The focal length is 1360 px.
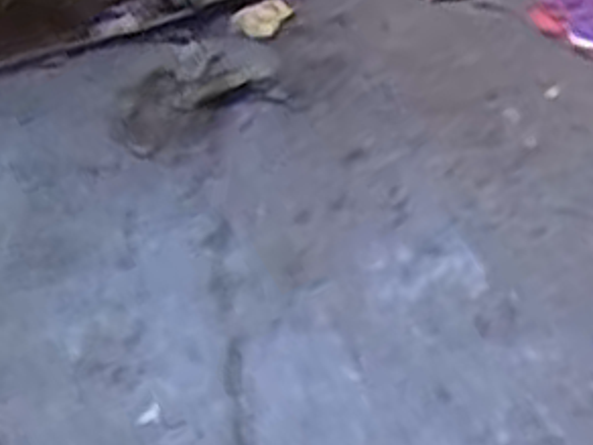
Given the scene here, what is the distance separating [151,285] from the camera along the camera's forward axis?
3.485 ft

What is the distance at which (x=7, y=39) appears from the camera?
1.27 meters

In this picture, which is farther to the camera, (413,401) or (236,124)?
(236,124)

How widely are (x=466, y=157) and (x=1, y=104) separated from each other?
41.6 centimetres

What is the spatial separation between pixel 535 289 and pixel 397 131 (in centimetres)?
20.6

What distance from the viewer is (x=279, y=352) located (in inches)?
40.15

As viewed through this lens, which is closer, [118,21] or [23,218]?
[23,218]

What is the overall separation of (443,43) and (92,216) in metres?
0.39

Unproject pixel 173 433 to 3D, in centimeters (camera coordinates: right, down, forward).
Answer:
(-8.8, 15.0, 96.2)

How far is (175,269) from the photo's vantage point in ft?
3.54

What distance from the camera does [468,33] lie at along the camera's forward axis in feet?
4.25

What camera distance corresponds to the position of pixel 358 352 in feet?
3.37

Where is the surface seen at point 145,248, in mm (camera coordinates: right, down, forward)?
(-122, 21, 1089)

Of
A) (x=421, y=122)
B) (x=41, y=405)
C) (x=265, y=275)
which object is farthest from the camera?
(x=421, y=122)

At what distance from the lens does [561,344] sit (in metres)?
1.03

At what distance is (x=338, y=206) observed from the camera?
1135mm

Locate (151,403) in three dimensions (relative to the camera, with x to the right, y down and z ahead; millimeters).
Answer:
(-106, 131, 984)

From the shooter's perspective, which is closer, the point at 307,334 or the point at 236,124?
the point at 307,334

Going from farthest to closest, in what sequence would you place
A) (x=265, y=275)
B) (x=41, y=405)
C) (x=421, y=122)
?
(x=421, y=122)
(x=265, y=275)
(x=41, y=405)

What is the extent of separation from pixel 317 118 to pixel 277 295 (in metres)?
0.21

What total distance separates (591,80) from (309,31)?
0.27m

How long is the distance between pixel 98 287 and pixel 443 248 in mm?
277

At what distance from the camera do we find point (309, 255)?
1.10m
